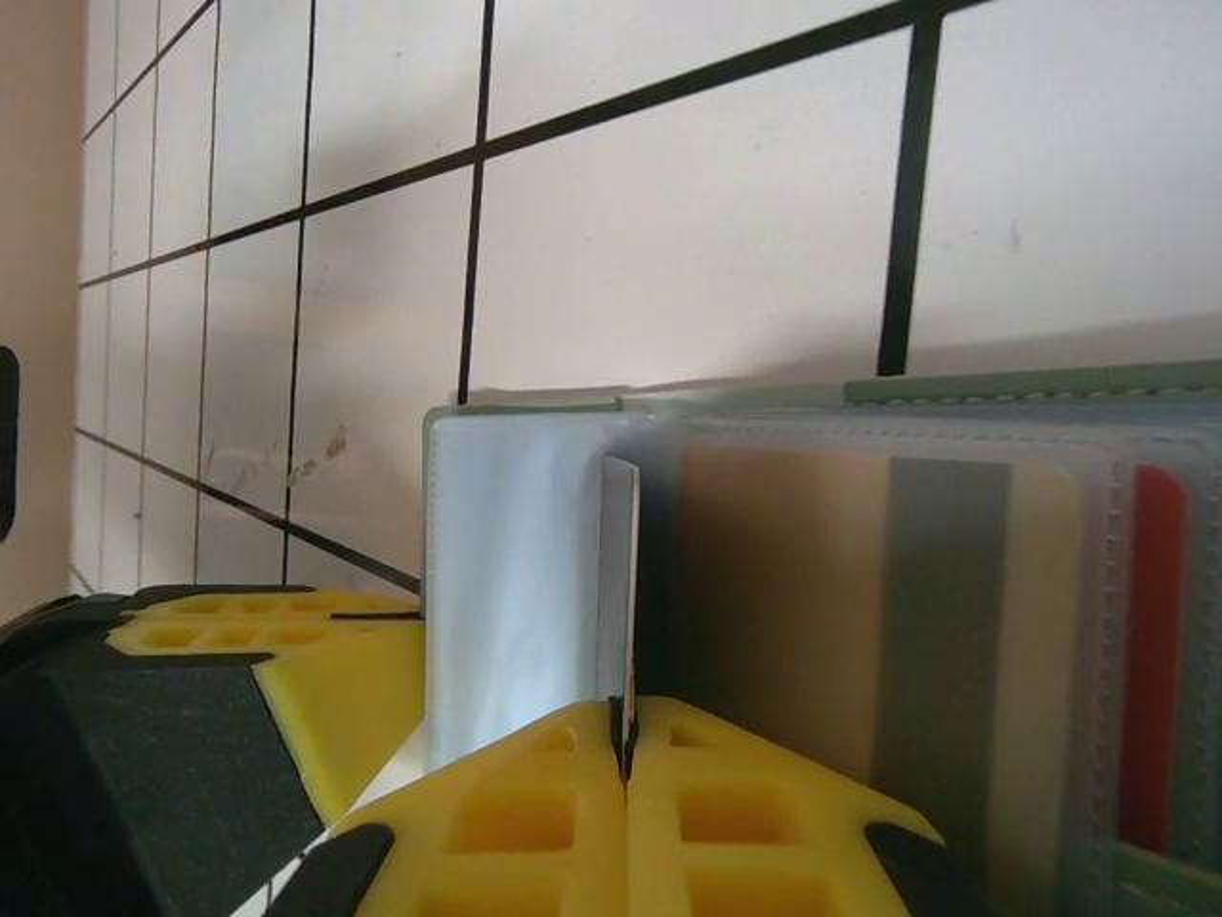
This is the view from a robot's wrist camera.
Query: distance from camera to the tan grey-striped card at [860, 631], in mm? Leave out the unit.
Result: 84
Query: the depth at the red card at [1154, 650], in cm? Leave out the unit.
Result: 6.4
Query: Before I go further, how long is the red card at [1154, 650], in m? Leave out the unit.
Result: 0.033
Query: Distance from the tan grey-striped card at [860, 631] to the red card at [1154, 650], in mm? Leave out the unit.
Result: 28
